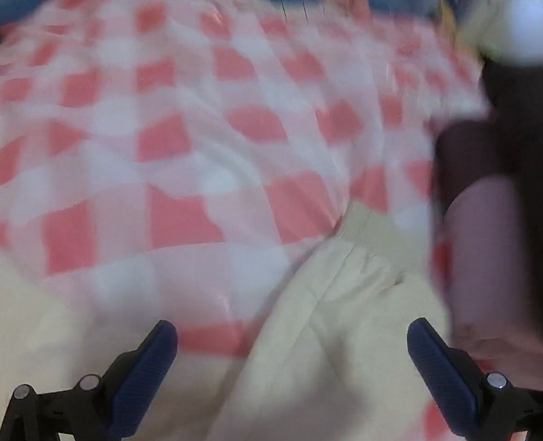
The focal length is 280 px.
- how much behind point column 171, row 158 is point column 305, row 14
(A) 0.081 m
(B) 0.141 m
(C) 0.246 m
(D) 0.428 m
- (C) 0.246 m
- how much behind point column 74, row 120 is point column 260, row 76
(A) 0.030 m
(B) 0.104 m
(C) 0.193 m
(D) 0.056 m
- (B) 0.104 m
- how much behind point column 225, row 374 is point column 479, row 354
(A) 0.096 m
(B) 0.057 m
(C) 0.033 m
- (C) 0.033 m
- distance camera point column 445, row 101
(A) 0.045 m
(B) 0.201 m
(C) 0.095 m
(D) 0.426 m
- (D) 0.426 m
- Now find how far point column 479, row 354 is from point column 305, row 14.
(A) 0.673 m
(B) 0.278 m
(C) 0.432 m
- (A) 0.673 m
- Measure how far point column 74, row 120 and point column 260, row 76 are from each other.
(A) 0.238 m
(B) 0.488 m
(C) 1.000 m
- (A) 0.238 m
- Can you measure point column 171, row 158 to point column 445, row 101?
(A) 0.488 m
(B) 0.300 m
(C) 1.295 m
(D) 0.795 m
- (A) 0.488 m
